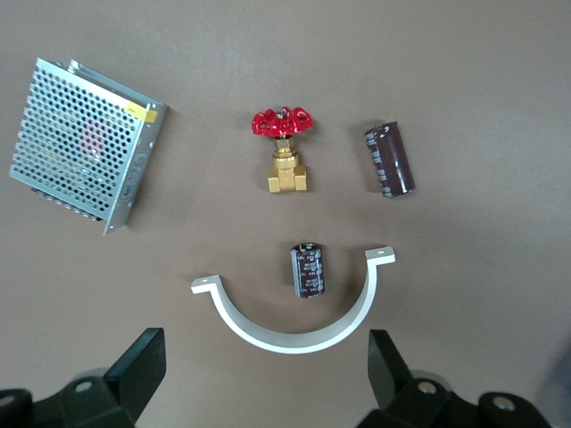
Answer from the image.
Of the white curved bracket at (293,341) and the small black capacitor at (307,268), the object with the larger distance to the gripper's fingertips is the white curved bracket.
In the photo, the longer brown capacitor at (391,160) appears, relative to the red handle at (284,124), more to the right.
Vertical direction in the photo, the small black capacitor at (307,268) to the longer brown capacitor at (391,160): up.
